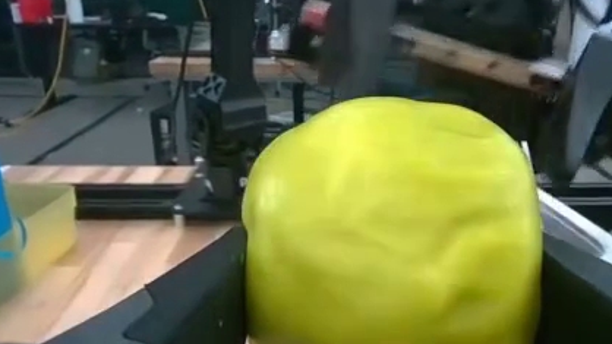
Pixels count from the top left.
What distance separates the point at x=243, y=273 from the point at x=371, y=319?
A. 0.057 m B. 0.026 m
B.
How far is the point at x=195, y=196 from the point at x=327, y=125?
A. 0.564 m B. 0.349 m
A.
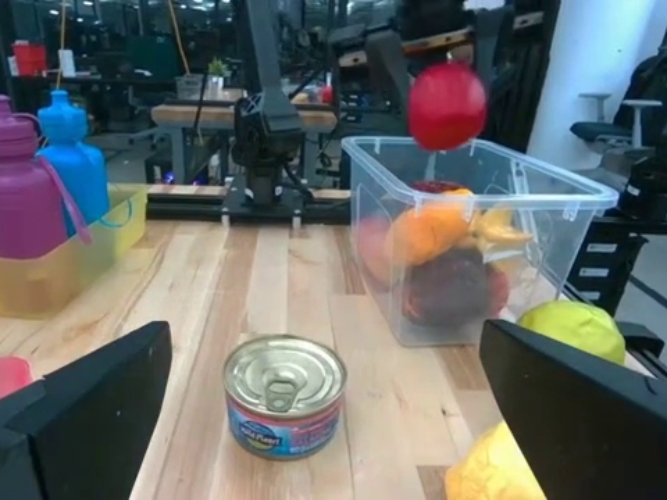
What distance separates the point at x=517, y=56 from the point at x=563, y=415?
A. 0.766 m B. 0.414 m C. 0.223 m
B.
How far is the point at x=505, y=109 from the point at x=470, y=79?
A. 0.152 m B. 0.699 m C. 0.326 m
C.
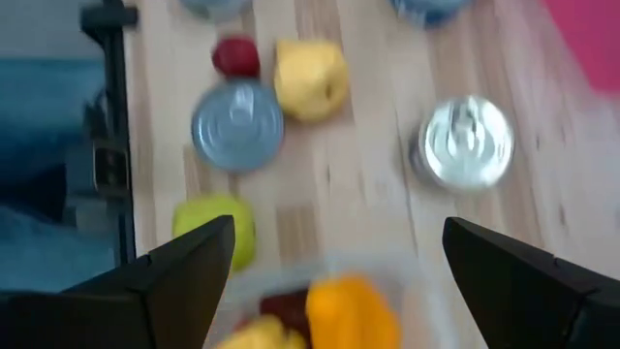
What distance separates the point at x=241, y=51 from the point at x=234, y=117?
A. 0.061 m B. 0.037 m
A.
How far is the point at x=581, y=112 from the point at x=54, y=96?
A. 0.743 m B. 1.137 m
A.
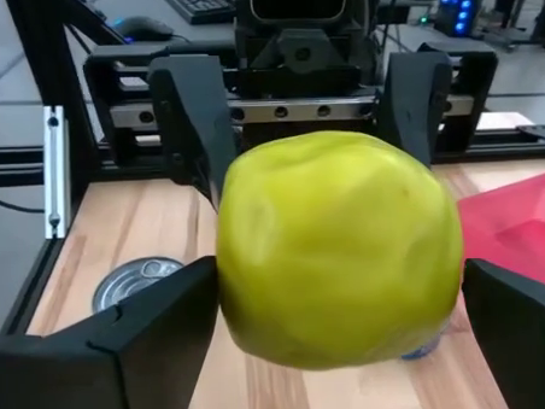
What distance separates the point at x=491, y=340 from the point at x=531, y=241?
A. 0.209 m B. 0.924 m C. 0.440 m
C.
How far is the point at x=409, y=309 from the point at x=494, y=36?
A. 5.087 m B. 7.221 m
A.
